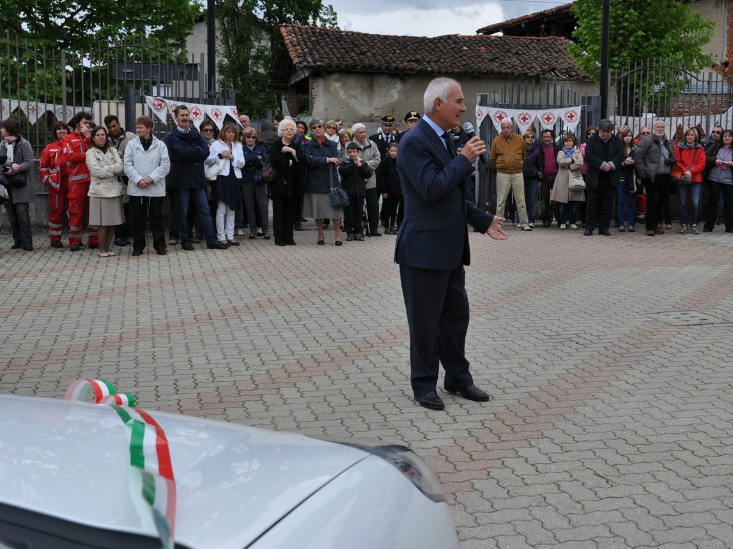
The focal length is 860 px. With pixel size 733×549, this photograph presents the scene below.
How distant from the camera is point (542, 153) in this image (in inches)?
675

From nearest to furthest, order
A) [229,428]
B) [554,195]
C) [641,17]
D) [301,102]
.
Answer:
[229,428], [554,195], [641,17], [301,102]

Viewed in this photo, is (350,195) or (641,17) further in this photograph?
(641,17)

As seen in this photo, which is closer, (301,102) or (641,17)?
(641,17)

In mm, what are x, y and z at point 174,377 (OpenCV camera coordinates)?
(-1501, 806, 6750)

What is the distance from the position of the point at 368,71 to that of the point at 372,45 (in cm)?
227

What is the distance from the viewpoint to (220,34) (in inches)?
1914

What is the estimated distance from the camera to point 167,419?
249 cm

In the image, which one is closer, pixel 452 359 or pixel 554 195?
pixel 452 359

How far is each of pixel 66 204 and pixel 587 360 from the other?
1004 centimetres

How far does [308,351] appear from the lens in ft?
25.1

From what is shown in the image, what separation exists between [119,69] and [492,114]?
753cm

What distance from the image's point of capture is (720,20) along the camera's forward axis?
38174 millimetres

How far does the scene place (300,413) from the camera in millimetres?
5792

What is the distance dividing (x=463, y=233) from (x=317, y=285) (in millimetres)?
5302

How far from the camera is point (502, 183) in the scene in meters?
16.9

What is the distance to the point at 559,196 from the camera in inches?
668

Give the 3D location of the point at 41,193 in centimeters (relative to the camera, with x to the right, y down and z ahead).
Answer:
(-610, -152, 1630)

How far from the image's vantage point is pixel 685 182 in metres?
16.5

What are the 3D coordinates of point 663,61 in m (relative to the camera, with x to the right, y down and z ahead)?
(8.91, -6.40, 25.42)

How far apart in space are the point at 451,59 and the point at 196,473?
112 feet

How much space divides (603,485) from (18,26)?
36.8 meters

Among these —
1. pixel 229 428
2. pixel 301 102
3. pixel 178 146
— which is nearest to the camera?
pixel 229 428
